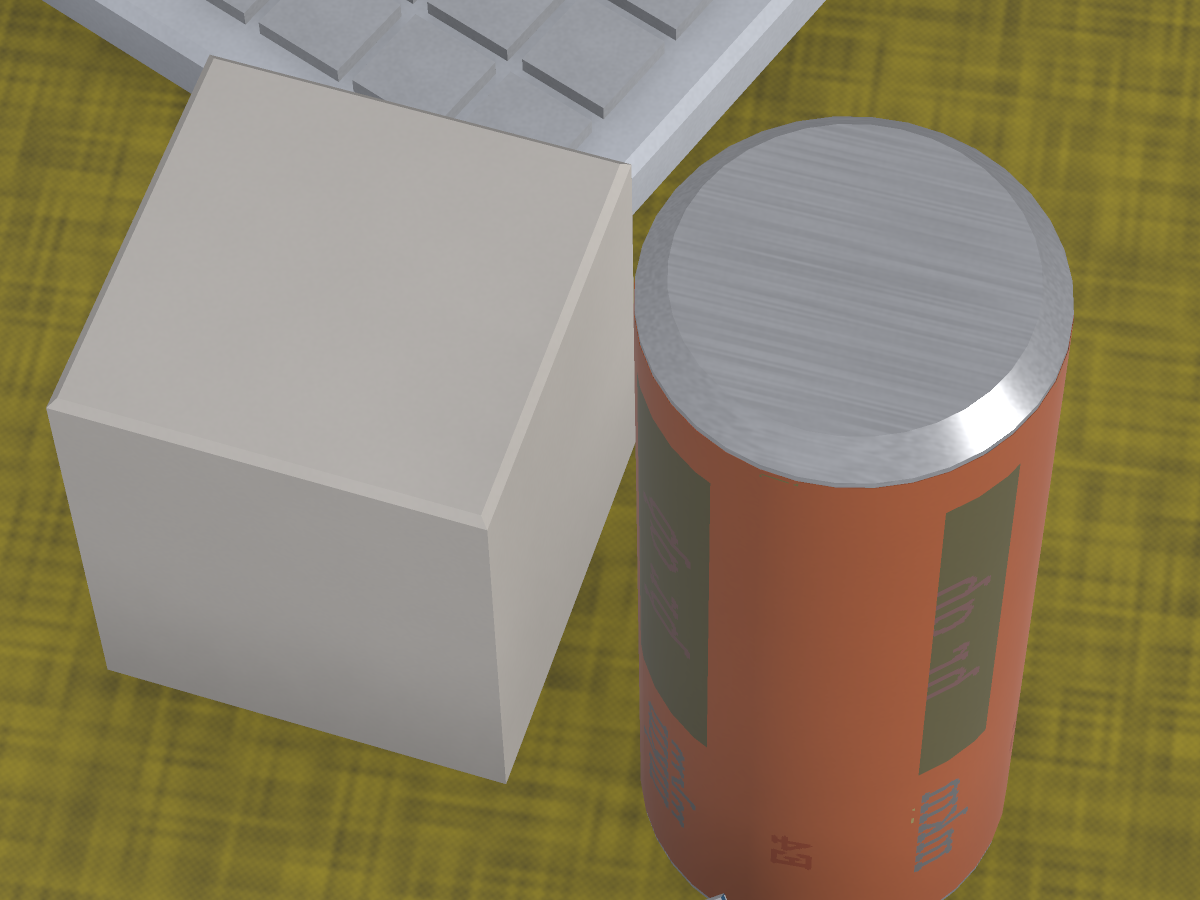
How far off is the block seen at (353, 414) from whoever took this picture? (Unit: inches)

23

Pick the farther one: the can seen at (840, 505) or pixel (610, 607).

pixel (610, 607)

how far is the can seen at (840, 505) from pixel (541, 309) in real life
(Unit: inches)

3

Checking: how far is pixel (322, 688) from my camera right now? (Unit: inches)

25

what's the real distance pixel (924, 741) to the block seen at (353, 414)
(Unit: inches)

3

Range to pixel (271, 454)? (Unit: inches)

23

